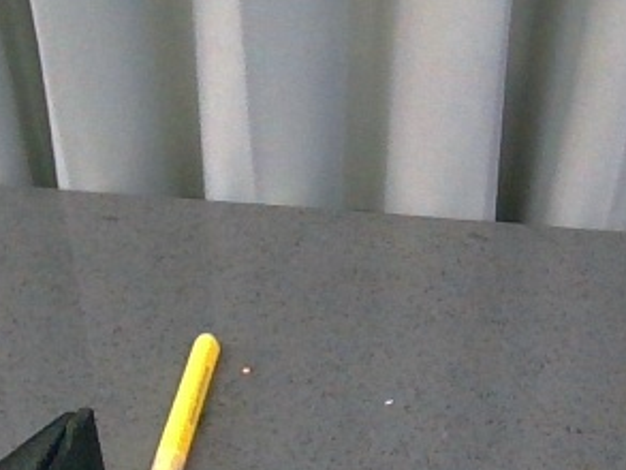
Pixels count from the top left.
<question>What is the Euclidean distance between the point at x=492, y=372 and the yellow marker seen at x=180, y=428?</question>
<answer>~188 mm</answer>
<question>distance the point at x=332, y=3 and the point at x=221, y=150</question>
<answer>~146 mm</answer>
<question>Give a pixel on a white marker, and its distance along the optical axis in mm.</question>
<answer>Not in view</answer>
